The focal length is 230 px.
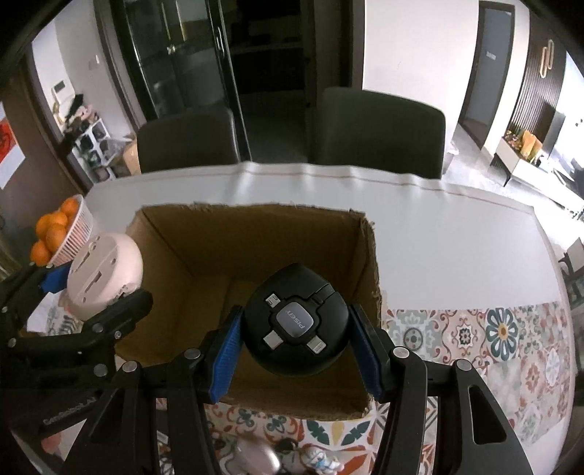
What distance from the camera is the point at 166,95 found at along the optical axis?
109.1cm

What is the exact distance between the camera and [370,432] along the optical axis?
0.19m

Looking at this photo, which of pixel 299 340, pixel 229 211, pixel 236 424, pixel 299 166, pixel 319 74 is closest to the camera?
pixel 299 340

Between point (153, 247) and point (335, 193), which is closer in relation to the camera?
point (153, 247)

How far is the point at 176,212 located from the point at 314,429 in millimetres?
283

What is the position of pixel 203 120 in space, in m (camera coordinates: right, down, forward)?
(-0.226, -0.323, 0.451)

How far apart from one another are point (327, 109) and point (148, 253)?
537 millimetres

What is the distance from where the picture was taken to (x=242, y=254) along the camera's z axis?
0.24m

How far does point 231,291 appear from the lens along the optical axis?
29.2 centimetres

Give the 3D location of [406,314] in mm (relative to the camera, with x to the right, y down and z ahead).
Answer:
(151, 85, 272)

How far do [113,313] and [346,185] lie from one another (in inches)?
16.17

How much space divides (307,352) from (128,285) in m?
0.11

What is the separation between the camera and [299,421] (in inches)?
8.27

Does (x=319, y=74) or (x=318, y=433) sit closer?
(x=318, y=433)

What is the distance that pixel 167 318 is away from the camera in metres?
0.25

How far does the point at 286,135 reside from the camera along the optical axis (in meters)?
1.82

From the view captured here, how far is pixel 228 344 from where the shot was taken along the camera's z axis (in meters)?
0.09
